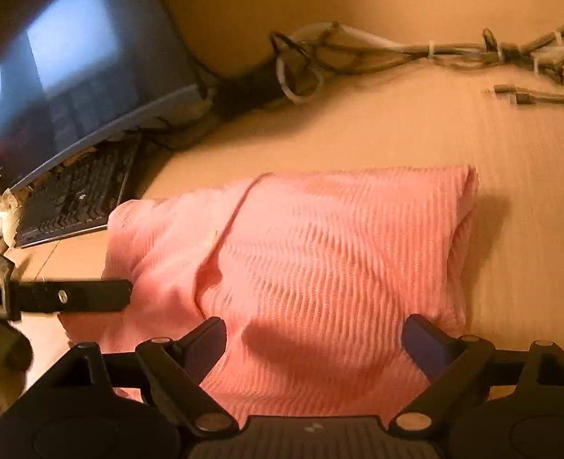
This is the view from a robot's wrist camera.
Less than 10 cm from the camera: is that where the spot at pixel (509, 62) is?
no
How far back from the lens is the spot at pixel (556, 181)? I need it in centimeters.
17.7 cm
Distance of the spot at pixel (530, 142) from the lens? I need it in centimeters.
20.9 cm
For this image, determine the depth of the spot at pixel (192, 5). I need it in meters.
0.406 m
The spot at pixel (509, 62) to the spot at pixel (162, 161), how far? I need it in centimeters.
46.3 cm
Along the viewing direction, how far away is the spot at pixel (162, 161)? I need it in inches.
18.3 in
